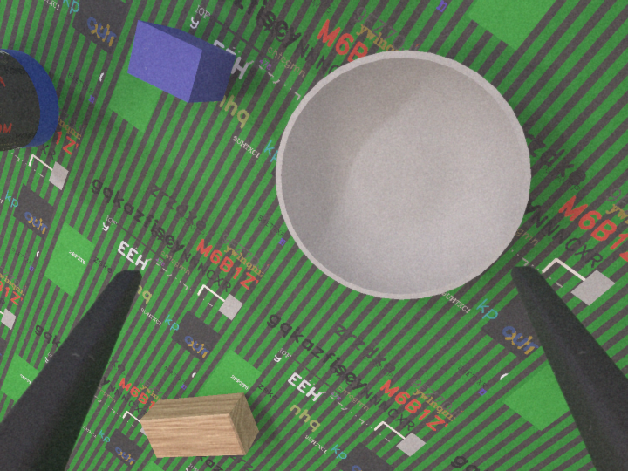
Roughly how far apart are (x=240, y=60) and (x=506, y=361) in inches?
9.25

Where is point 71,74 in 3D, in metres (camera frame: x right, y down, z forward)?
(-0.157, -0.104, 0.278)

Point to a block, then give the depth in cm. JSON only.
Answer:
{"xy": [180, 63], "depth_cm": 21.5}

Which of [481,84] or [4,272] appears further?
[4,272]

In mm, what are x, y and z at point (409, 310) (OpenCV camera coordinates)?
(59, 46, 263)

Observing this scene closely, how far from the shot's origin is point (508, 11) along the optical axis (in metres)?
0.201

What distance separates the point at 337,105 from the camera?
22.1 centimetres

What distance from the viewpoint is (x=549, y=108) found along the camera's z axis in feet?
0.683

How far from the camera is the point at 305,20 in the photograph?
0.746 feet

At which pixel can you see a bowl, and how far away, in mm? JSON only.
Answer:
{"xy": [403, 174], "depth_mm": 234}

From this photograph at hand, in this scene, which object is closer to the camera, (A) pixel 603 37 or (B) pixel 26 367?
(A) pixel 603 37

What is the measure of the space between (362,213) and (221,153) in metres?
0.095

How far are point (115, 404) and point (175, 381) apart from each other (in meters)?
0.074

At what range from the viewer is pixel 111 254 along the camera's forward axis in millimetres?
316

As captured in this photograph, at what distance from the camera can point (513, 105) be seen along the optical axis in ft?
0.697

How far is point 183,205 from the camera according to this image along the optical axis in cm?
28.5

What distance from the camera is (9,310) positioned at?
36.8cm

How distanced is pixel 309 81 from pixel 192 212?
0.115 meters
